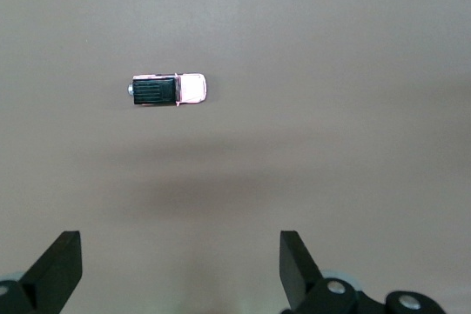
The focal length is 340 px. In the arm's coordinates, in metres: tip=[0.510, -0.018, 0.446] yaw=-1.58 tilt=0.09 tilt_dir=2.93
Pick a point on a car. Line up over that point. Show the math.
Car: at (151, 89)
Where the gripper would land: (201, 101)
Gap right in the picture ≈ -0.083 m
Gap up in the picture ≈ 0.025 m
Picture right, in the arm's axes = (cos(yaw), sin(yaw)) = (cos(-1.58), sin(-1.58)) = (-0.009, -1.000)
Picture up, in the arm's axes = (-sin(yaw), cos(yaw)) = (1.000, -0.009)
Move = gap right × picture right + gap up × picture up = -0.083 × (-0.009, -1.000) + 0.025 × (1.000, -0.009) = (0.026, 0.083) m
Target = tip + move = (0.510, -0.018) + (0.026, 0.083) = (0.536, 0.065) m
Distance to move = √(0.026² + 0.083²) = 0.087 m
Lined up already (within 0.02 m)? 0.087 ≥ 0.02, so no
